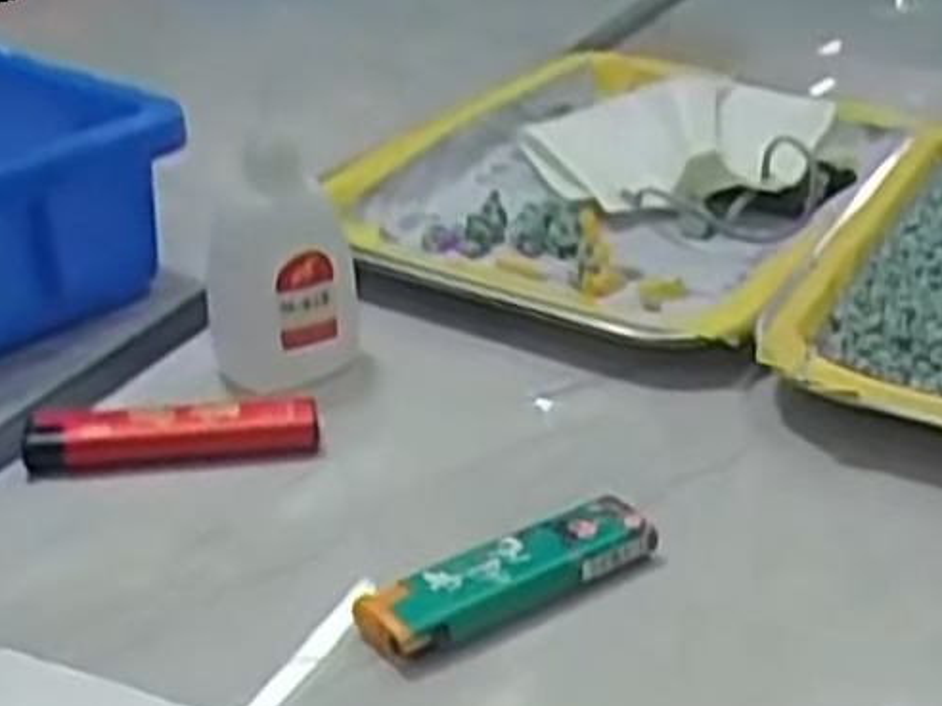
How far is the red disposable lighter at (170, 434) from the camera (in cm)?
42.1
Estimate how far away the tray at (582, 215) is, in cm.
59.6
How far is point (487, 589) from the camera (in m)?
0.368
